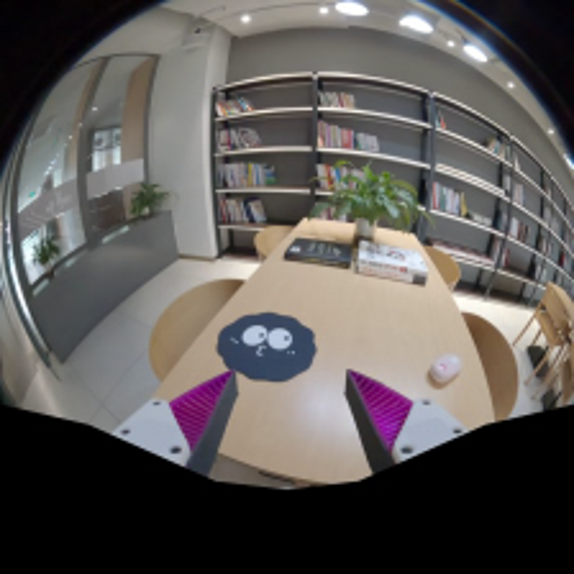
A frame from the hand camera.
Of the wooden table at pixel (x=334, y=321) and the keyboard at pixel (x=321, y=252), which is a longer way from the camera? The keyboard.
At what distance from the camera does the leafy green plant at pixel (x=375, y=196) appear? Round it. 80 centimetres.
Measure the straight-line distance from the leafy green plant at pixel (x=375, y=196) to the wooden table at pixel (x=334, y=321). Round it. 57 centimetres.
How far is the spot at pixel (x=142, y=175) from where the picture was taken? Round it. 223 centimetres.
